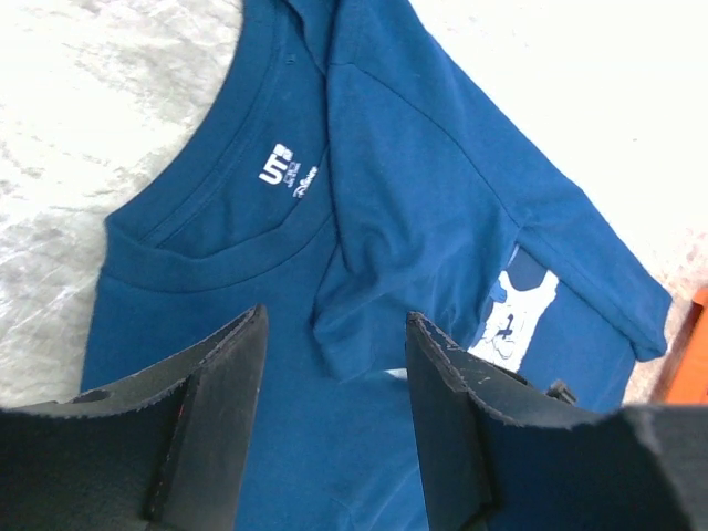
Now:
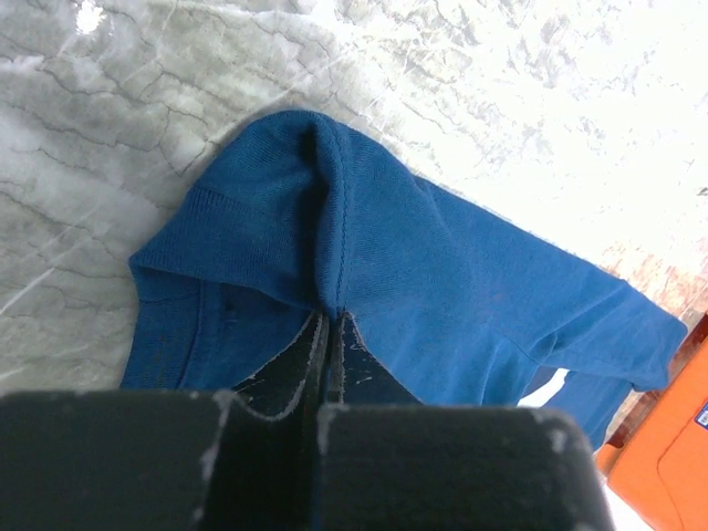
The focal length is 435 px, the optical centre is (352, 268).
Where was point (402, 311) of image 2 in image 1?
[399, 107]
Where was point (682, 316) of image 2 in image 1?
[665, 287]
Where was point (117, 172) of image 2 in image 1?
out of view
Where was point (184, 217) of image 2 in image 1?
out of view
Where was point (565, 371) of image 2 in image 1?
[555, 278]
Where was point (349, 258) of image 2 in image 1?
[362, 34]
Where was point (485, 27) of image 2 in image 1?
out of view
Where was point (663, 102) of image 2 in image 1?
[570, 39]
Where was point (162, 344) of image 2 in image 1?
[250, 64]
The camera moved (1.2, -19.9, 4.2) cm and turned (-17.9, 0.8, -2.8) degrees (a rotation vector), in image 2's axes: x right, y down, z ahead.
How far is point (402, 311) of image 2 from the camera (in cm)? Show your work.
Match in image 1: (399, 107)
Lens distortion: small
Corrected for the turn = (399, 107) rotated by (17.9, -0.8, 2.8) degrees = (414, -71)
Parallax in y = -71 - 311 = -382 px
Pixels from centre = -71 - 268 = -339 px
Depth = (focal length × move down - pixels from centre × move ahead) / parallax = (435 × (-19.9) - (-339) × 4.2) / (-382) = (-8656.5 - (-1423.8)) / (-382) = -7232.7 / (-382) = 18.9 cm
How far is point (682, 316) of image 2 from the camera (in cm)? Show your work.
Match in image 1: (665, 287)
Lens distortion: small
Corrected for the turn = (665, 287) rotated by (17.9, -0.8, 2.8) degrees = (667, 165)
Parallax in y = 165 - 316 = -151 px
Pixels from centre = 165 - 268 = -103 px
Depth = (focal length × move down - pixels from centre × move ahead) / parallax = (435 × (-19.9) - (-103) × 4.2) / (-151) = (-8656.5 - (-432.6)) / (-151) = -8223.9 / (-151) = 54.5 cm
